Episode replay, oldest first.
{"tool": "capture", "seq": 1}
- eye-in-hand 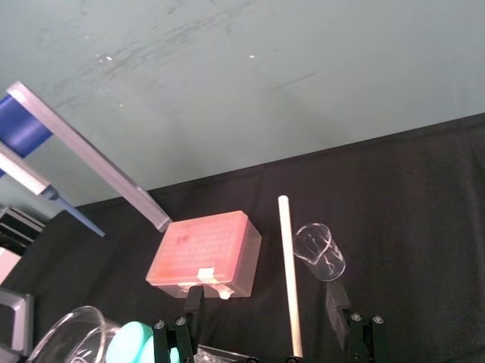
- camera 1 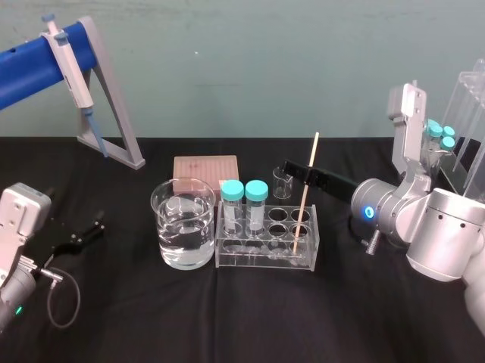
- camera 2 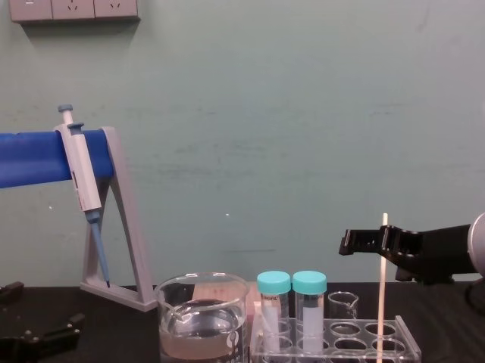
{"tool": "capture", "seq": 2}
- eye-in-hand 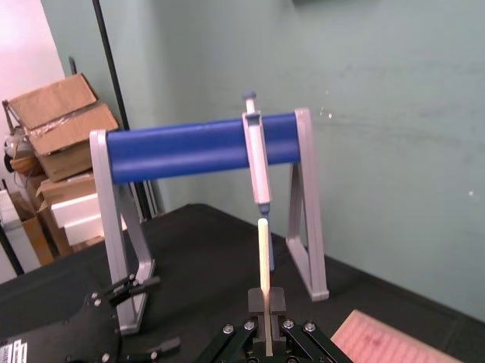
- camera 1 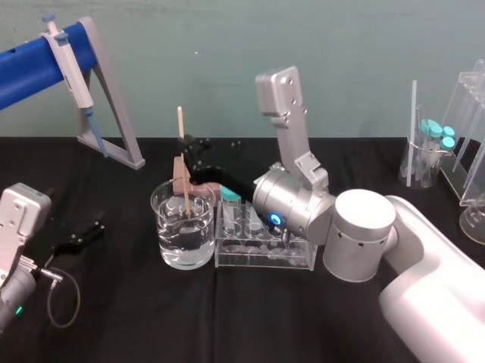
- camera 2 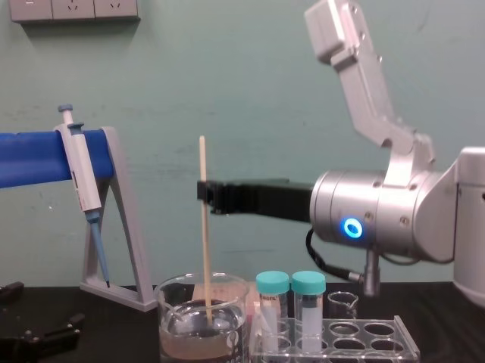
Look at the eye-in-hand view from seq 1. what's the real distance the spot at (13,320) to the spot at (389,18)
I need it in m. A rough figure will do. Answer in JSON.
{"result_m": 0.86}
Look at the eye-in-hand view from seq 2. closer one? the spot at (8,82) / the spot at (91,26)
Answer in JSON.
{"result": "spot at (91,26)"}
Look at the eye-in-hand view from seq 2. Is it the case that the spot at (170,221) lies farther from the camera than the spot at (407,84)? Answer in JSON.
{"result": true}
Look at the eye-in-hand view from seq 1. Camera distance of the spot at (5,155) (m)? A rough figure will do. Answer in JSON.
{"result_m": 0.38}
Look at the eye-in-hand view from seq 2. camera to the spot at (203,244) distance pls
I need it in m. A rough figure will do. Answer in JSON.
{"result_m": 0.63}
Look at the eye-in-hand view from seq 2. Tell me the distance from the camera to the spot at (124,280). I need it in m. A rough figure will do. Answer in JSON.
{"result_m": 0.34}
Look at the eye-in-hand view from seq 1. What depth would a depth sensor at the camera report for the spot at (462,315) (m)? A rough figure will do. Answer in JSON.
{"result_m": 0.23}
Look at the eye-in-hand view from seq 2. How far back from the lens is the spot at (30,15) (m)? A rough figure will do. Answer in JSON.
{"result_m": 2.06}
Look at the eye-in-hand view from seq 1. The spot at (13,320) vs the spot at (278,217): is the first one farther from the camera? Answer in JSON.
{"result": true}
